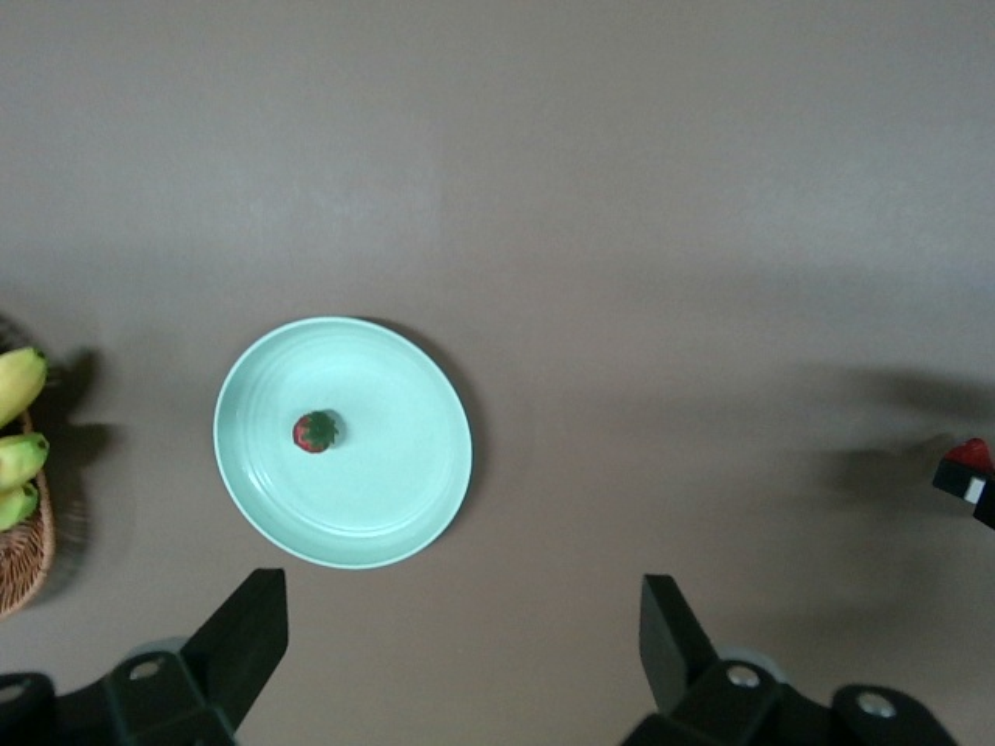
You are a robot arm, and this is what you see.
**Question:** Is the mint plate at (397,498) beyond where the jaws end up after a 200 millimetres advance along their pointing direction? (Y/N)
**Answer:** Y.

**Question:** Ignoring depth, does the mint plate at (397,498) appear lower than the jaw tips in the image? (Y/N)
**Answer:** N.

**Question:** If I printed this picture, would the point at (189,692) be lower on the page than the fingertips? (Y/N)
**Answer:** Y.

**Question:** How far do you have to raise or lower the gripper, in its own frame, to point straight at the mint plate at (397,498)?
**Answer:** Down: 58 millimetres.

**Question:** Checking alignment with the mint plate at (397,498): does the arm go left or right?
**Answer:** Left.

